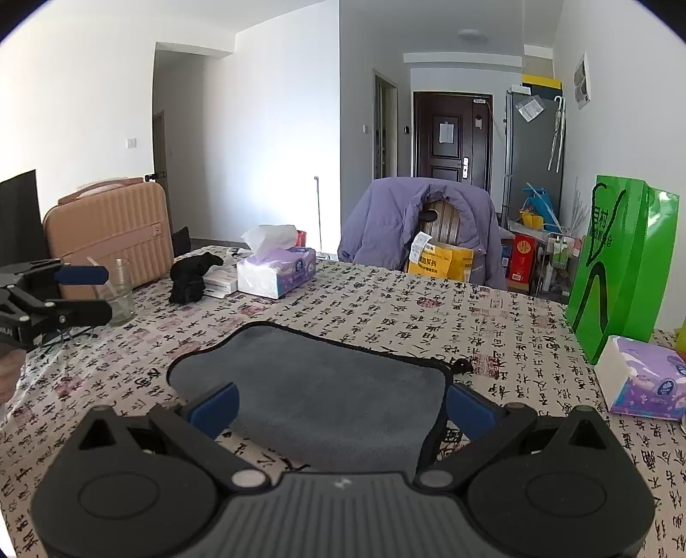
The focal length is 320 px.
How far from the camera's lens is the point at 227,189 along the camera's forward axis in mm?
3391

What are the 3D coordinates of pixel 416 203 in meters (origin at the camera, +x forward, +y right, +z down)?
(0.995, 0.237, -0.353)

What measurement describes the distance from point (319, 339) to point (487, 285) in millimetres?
751

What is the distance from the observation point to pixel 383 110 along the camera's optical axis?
3566 millimetres

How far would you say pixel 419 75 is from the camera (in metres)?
3.741

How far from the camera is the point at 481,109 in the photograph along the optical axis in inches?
143.30

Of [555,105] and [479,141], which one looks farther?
[479,141]

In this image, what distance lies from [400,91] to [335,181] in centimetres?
219.7

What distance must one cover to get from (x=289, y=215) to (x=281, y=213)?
0.102m

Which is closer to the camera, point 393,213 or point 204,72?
point 393,213

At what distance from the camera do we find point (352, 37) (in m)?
2.295

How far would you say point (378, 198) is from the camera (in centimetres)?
108.6

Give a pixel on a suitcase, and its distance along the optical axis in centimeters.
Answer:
(112, 232), 53.3 centimeters

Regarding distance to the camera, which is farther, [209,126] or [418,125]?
[418,125]

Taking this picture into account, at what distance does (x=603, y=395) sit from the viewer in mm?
295

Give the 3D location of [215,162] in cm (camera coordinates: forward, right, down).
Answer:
(331.2, -154.9, -176.5)

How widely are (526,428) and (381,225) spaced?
1.060 meters

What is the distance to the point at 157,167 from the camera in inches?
148.83
